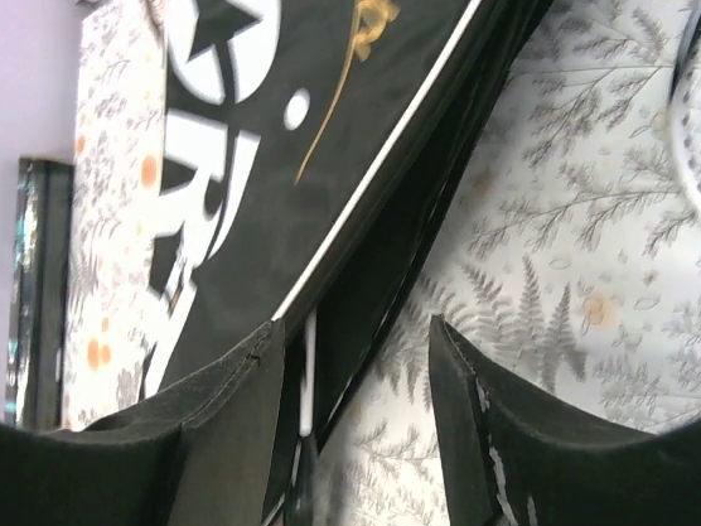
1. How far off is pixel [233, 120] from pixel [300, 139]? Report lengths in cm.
It comes to 6.0 centimetres.
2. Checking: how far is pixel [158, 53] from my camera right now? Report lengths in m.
Maybe 0.571 metres.
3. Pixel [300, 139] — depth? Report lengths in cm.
It's 23.4 centimetres away.
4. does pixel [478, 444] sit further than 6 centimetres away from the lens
yes
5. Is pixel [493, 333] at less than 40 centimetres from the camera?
yes
